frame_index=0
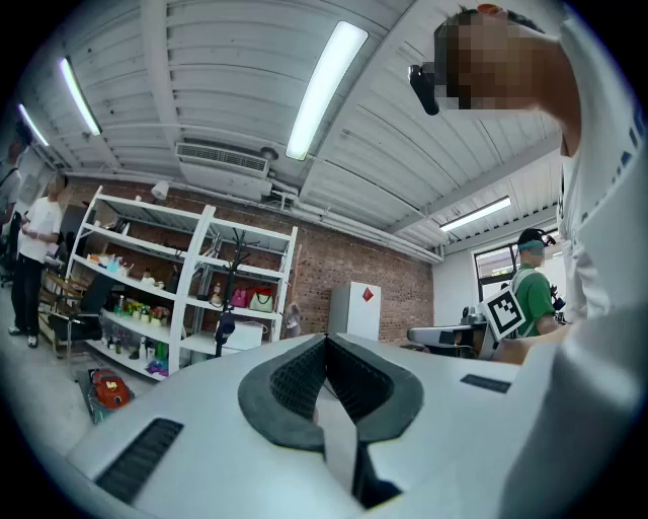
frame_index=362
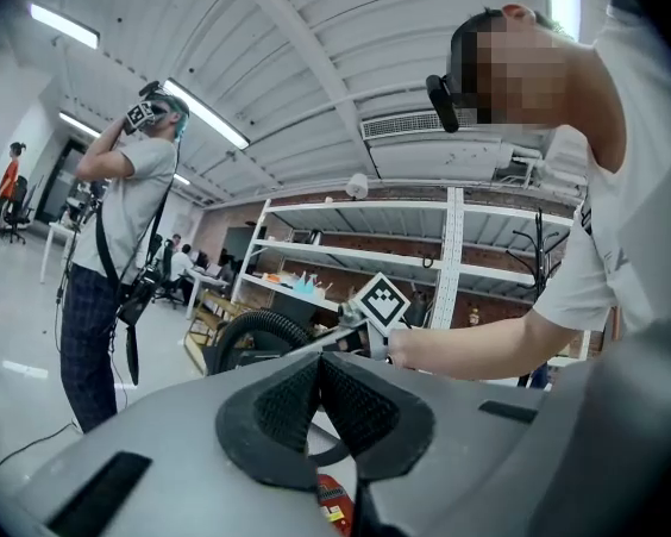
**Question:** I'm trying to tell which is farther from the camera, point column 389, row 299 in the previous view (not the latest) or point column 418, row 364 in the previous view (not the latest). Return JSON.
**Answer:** {"result": "point column 389, row 299 in the previous view (not the latest)"}

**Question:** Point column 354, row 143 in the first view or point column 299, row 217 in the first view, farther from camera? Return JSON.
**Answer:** {"result": "point column 299, row 217 in the first view"}

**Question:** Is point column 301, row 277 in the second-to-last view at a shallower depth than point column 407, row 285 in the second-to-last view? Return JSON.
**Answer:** {"result": true}

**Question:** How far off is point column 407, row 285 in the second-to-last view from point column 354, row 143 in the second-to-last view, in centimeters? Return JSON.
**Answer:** {"result_cm": 308}

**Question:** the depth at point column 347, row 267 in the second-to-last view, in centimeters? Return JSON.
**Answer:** {"result_cm": 274}

